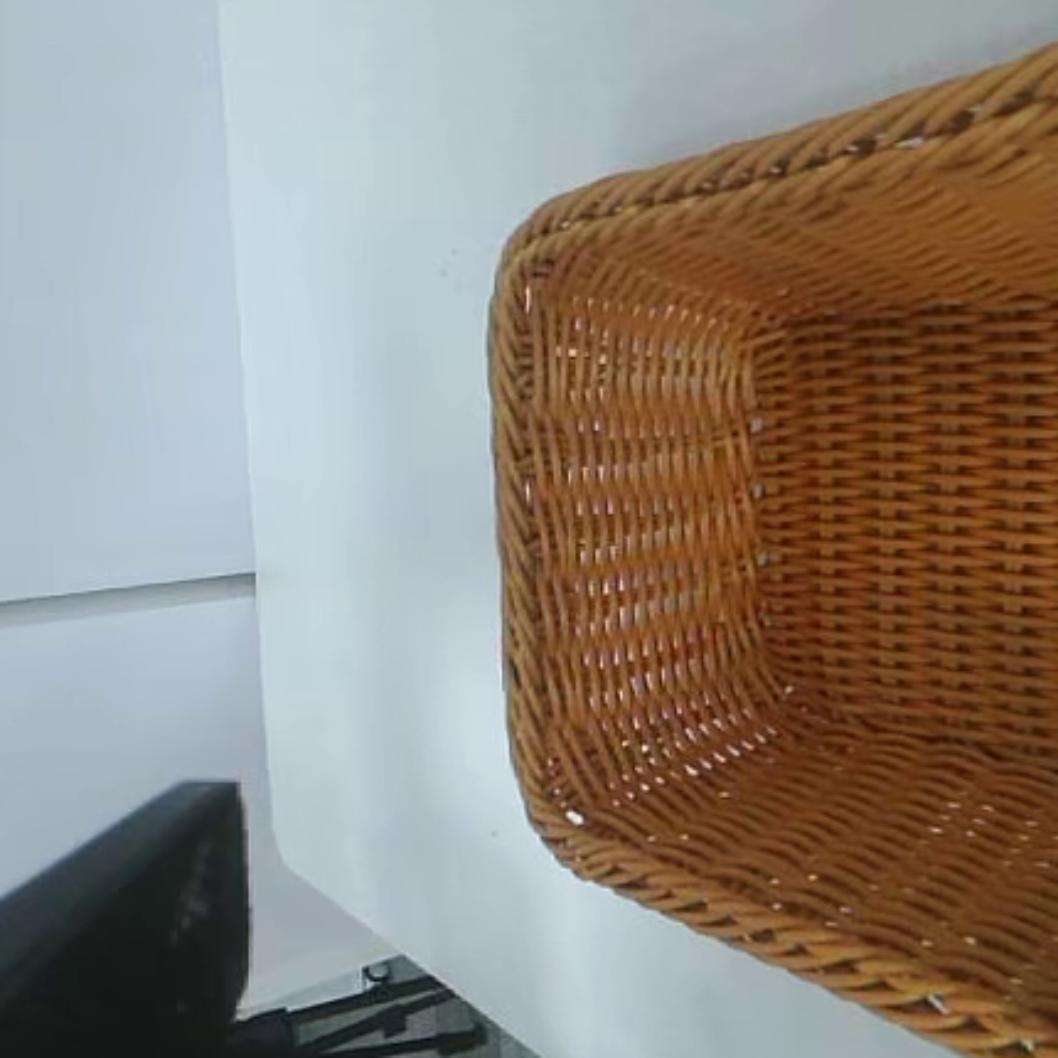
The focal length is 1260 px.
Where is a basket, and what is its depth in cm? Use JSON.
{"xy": [978, 436], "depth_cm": 32.7}
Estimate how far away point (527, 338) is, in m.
0.36
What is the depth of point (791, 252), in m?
0.31
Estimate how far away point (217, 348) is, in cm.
76.0
